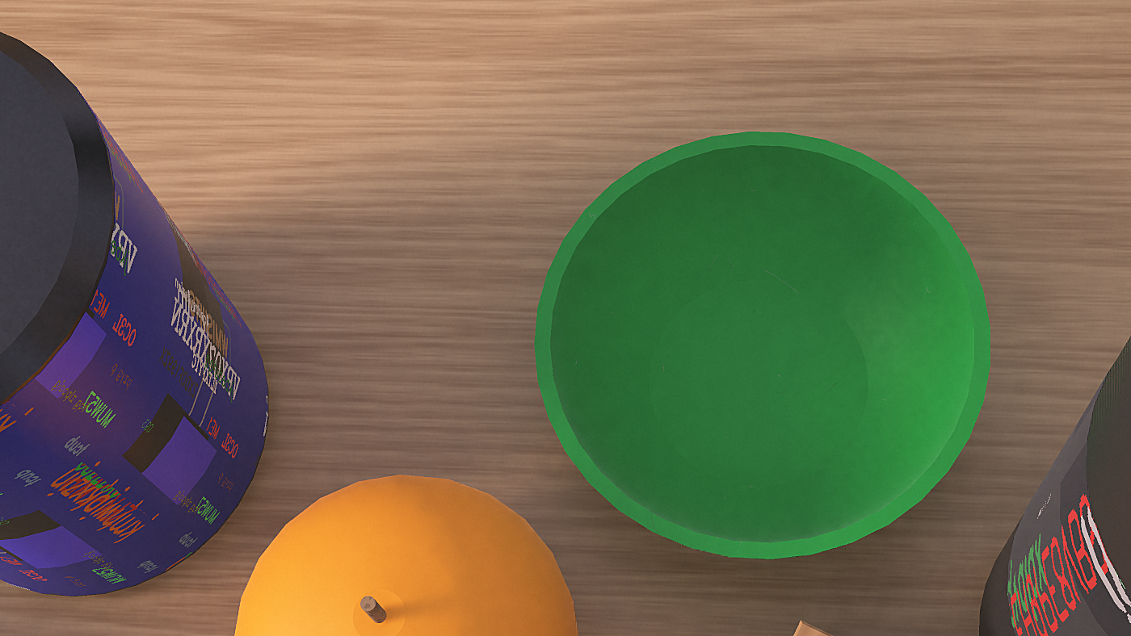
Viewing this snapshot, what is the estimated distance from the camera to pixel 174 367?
317mm

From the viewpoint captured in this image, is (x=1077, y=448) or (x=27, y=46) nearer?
(x=1077, y=448)

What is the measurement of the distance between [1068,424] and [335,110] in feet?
0.557

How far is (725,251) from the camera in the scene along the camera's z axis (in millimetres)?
377

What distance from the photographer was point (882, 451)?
1.175ft

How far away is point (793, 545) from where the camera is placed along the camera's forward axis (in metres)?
0.331

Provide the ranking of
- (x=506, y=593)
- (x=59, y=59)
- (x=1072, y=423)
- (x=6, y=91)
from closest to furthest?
(x=6, y=91) < (x=506, y=593) < (x=1072, y=423) < (x=59, y=59)

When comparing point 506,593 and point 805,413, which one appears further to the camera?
point 805,413

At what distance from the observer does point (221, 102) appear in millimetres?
408

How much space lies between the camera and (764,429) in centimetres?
36.7

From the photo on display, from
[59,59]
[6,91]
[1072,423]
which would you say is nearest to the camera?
[6,91]

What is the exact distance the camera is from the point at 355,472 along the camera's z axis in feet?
1.231

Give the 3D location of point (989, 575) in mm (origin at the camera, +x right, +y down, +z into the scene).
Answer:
(82, 50, 356)

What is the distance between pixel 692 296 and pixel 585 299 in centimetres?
2.6

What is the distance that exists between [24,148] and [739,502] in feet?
0.504

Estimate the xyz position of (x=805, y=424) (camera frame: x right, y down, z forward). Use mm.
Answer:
(48, 21, 367)

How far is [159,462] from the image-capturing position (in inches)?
12.89

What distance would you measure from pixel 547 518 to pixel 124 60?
0.144m

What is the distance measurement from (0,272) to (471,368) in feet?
0.411

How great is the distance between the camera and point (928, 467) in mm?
334

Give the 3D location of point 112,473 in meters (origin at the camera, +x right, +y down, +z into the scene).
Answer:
(-0.078, 0.027, 0.316)

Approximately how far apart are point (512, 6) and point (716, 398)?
4.09 inches
